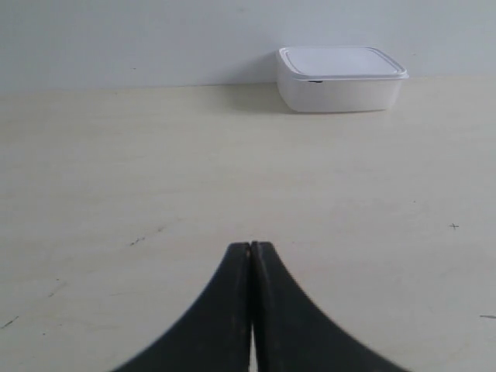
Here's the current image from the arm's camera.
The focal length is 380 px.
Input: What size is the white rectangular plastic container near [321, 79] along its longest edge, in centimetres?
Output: It comes to about 18.9 centimetres.
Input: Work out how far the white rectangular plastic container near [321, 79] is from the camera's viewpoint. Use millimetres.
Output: I'd estimate 547 millimetres.
